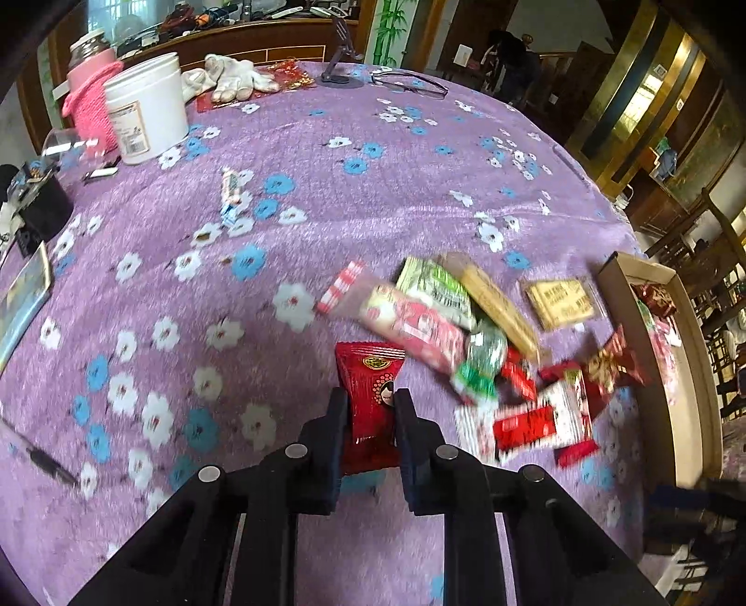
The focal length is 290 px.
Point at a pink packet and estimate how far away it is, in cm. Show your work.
Location: (358, 295)
Opposite edges: (332, 283), (464, 349)
Apparent size = sqrt((464 - 332)**2 + (349 - 283)**2) = 148 px
Physical size ~ 7.5 cm
Distance = focal length * physical size / apparent size = 290 * 7.5 / 148 = 14.7 cm
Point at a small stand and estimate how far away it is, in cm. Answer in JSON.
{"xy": [335, 80], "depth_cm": 32.9}
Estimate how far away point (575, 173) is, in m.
0.342
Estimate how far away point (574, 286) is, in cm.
19.2
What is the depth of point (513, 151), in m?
0.314
